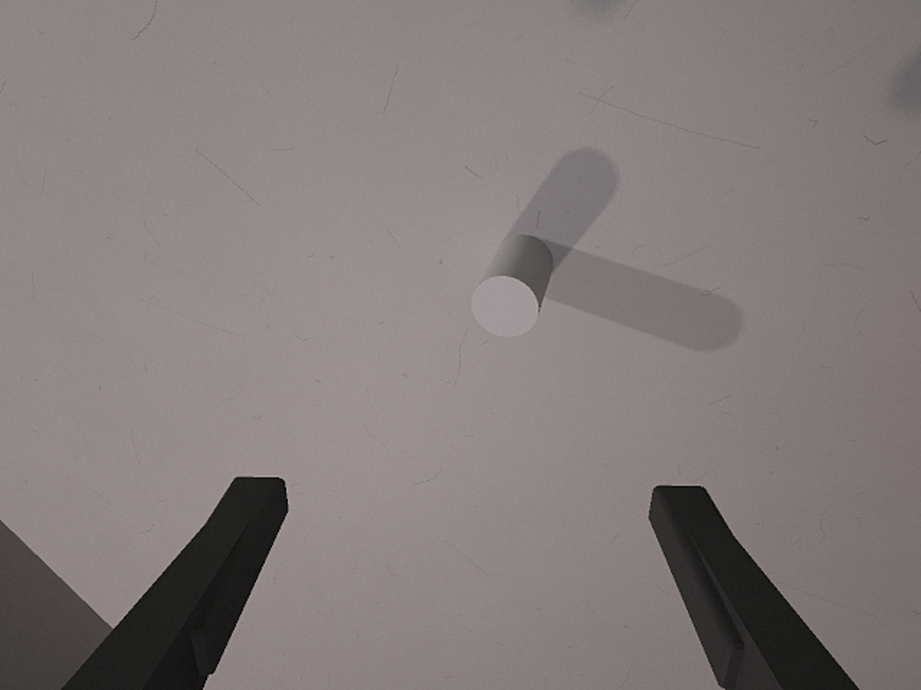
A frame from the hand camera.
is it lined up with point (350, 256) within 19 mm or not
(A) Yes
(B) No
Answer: B
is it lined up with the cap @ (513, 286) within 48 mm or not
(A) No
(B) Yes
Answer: B
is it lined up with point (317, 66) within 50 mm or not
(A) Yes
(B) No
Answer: B
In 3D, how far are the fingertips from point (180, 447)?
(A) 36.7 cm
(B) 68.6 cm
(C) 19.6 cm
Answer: C
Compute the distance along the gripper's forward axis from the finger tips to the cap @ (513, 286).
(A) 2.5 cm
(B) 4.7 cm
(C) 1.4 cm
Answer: B
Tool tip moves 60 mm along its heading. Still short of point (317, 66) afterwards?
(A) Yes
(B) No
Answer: A
